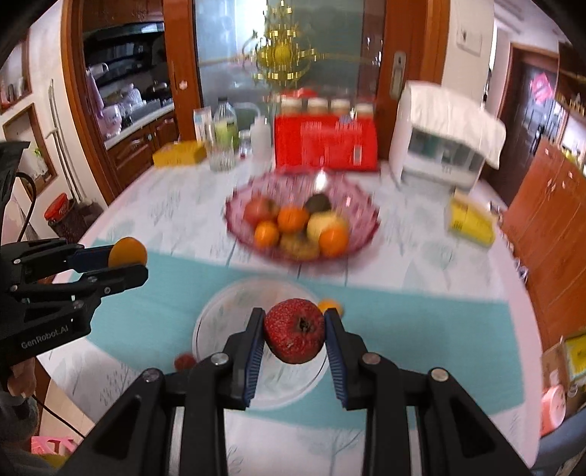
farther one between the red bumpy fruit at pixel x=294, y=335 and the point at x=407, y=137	the point at x=407, y=137
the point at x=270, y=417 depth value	22.4cm
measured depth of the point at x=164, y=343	28.7cm
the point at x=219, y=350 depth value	28.8cm
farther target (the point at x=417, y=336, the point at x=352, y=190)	the point at x=352, y=190
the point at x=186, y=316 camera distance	32.3cm
